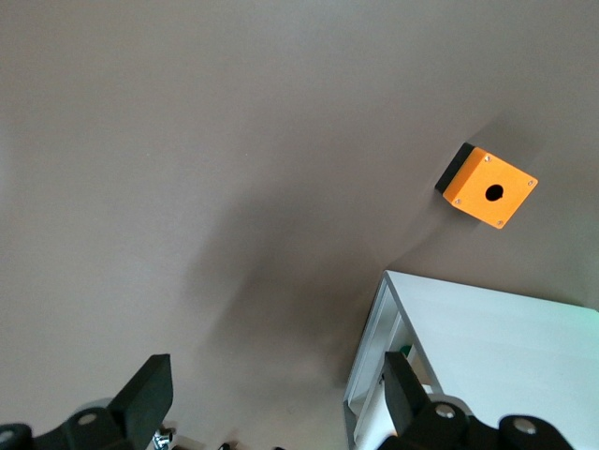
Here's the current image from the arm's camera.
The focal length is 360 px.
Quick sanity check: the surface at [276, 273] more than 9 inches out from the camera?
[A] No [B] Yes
[B]
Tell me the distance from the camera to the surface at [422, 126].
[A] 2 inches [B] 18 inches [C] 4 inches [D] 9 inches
[B]
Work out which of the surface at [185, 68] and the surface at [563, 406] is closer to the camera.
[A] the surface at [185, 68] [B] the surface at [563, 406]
[B]
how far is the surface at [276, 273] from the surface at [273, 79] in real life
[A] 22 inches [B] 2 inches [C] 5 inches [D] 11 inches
[D]
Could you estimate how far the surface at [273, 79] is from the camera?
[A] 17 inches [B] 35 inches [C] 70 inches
[A]
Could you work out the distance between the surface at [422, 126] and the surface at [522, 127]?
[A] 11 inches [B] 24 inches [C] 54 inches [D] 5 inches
[D]
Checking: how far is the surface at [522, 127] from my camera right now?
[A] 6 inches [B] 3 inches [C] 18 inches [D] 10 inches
[C]
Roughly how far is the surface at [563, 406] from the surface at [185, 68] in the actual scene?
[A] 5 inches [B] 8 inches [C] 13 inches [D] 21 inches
[D]
